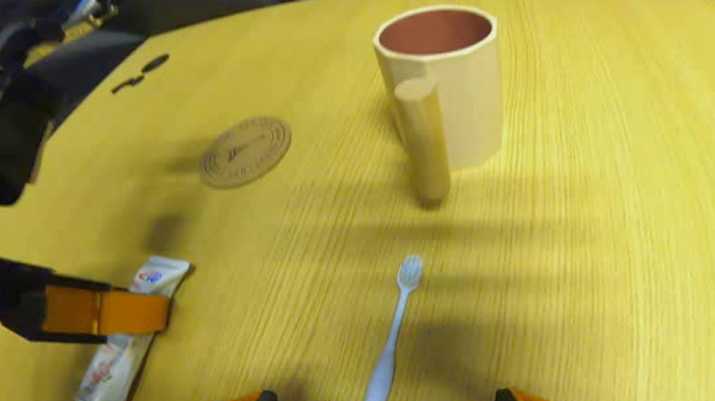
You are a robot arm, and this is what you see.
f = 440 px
Can you tell if the toothpaste at (118, 364) is closer to the camera than the toothbrush at (374, 391)? True or false?
Answer:
False.
What's the range from the camera to the coaster at (245, 152) in m? Tell me briefly.
Answer:
Its depth is about 0.373 m.
Roughly how much farther back than point (545, 175) is point (126, 149) in m? Tell me briefly.
Answer:
Something like 0.190 m.
What's the depth to point (170, 207) in m? Tell me briefly.
Answer:
That's 0.354 m.
What's the z-distance of point (51, 68) from the camera in m? Tell me briefly.
Answer:
Somewhere near 0.695 m.
